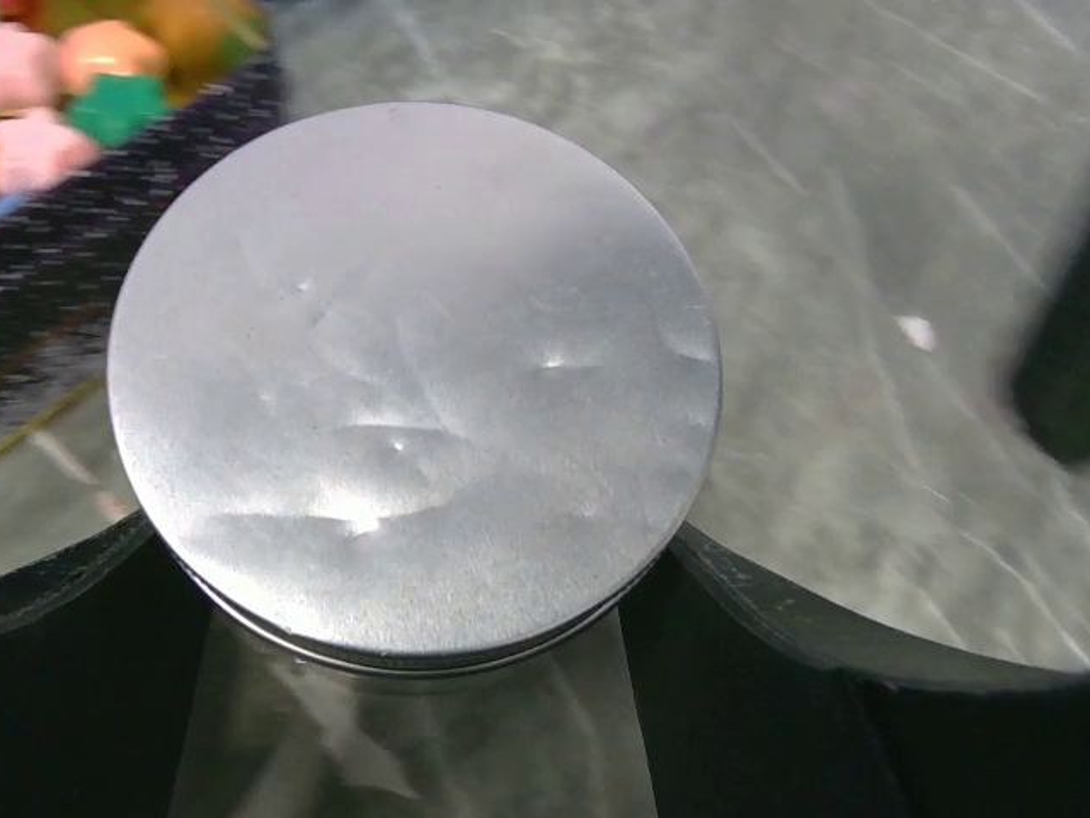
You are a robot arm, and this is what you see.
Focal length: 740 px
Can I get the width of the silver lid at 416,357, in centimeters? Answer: 7.8 centimeters
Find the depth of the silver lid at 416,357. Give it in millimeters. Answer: 96 millimeters
